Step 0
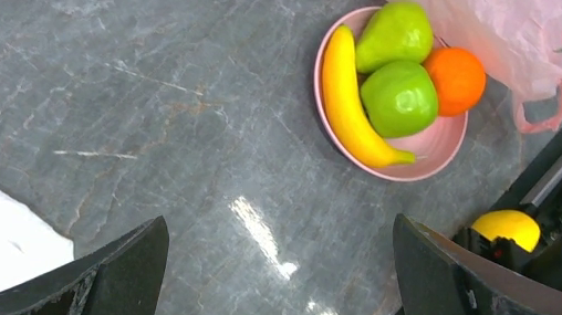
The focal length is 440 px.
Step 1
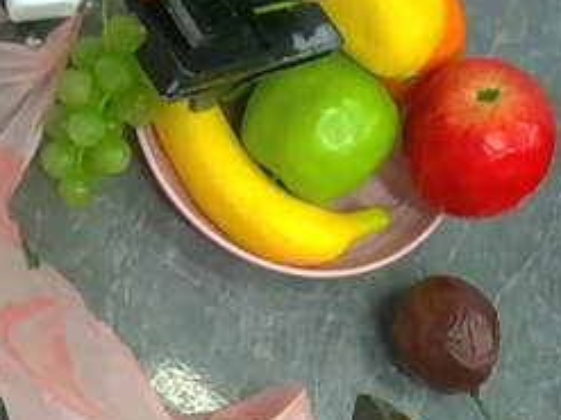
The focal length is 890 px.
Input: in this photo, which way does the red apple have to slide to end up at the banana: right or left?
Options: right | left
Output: left
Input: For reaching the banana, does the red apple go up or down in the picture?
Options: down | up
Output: down
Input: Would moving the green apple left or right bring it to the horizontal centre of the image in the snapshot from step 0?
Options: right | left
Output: left
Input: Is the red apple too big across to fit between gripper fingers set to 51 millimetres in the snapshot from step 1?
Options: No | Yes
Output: Yes
